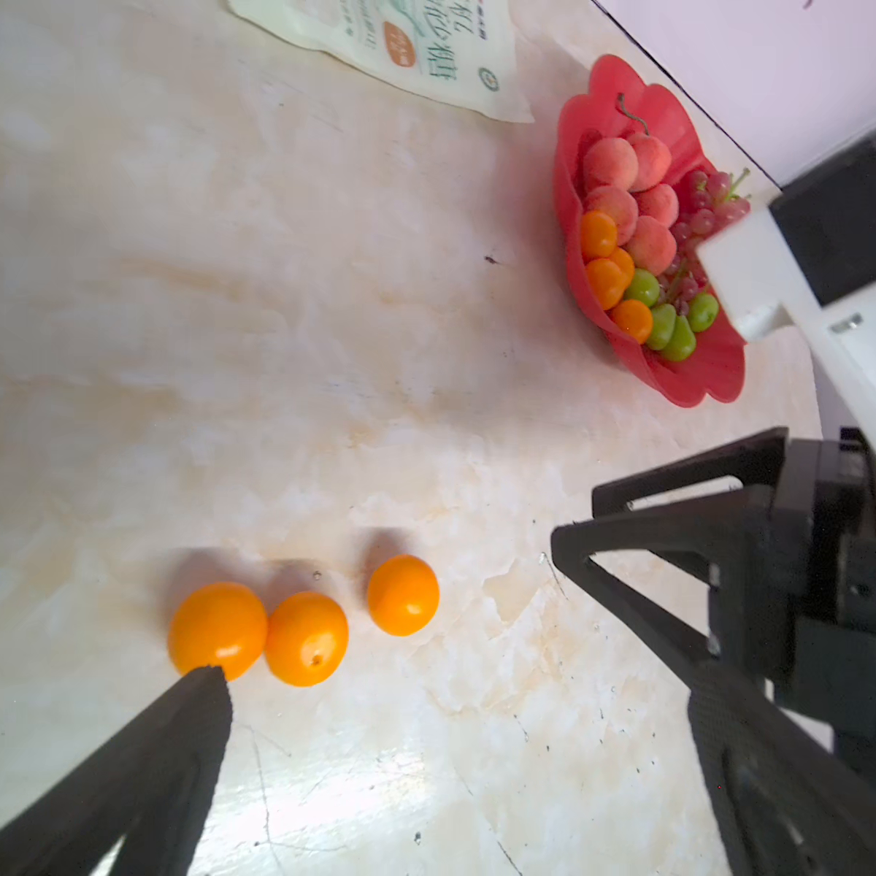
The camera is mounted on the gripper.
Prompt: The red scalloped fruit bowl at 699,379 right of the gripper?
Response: Yes.

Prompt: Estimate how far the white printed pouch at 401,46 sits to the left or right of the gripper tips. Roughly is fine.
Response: 28mm to the left.

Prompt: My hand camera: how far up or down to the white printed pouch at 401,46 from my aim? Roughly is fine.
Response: 141mm up.

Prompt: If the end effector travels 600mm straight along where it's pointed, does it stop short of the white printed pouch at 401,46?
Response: No.

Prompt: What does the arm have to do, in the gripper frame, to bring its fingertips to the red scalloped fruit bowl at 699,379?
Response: 196mm to the right, then 60mm down, then 292mm forward.

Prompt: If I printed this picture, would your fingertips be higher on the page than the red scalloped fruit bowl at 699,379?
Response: No.

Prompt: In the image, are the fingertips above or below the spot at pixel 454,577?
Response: Below.

